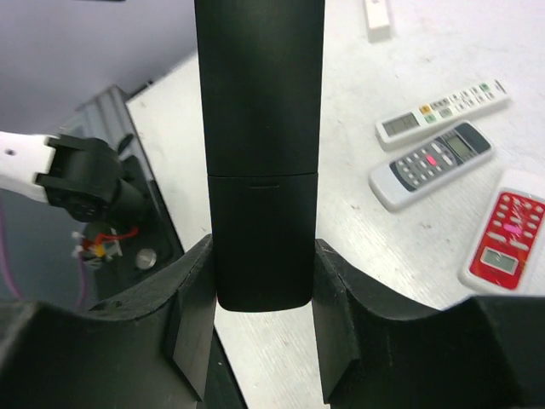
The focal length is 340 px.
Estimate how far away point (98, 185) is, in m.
0.38
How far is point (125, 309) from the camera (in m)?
0.07
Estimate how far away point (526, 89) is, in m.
0.39
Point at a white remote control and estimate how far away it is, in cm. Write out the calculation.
Pixel: (485, 97)
Edges: (377, 138), (504, 89)
Apparent size = sqrt((504 - 377)**2 + (138 - 89)**2) = 136 px
Actual size ~ 15.1 cm
Depth = focal length * actual size / apparent size = 340 * 15.1 / 136 = 37.8 cm
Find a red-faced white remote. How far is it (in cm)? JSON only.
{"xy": [507, 243], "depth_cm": 32.0}
